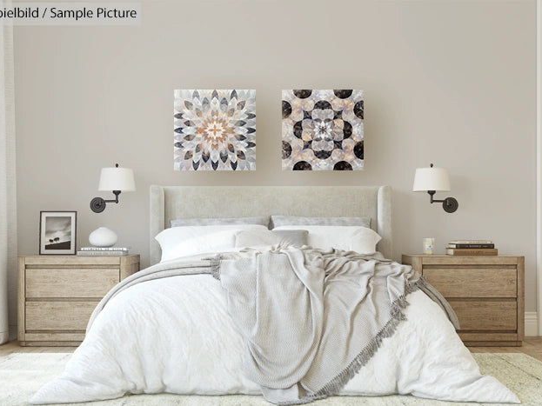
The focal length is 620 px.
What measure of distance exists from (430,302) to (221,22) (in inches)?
119

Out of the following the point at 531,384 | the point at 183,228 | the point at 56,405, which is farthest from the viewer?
the point at 183,228

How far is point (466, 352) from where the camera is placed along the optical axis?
2895mm

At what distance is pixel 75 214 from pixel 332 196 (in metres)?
2.01

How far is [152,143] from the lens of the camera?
196 inches

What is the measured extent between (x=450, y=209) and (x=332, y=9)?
1890 millimetres

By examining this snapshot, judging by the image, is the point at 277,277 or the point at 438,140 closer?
the point at 277,277

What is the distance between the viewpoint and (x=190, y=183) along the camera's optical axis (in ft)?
16.4

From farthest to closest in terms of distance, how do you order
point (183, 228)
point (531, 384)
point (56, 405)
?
point (183, 228)
point (531, 384)
point (56, 405)

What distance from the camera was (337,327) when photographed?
2884mm

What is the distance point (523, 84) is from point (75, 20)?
3.68 m

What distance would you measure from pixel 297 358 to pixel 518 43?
356 centimetres

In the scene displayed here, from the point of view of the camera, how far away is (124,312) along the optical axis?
9.61 feet

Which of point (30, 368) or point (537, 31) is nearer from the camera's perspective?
point (30, 368)

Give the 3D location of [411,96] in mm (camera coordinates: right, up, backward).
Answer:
(1140, 871, -5017)

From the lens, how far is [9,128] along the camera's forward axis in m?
4.85

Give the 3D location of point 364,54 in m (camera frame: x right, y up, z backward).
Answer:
(0.77, 1.21, -5.02)

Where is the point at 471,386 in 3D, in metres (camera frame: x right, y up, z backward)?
(0.89, -0.82, -2.75)

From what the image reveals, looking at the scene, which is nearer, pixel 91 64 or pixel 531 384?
pixel 531 384

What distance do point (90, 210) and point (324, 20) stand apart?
8.04ft

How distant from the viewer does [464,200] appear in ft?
16.4

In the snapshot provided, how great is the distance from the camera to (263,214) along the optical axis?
4.86 metres

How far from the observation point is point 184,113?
486 cm
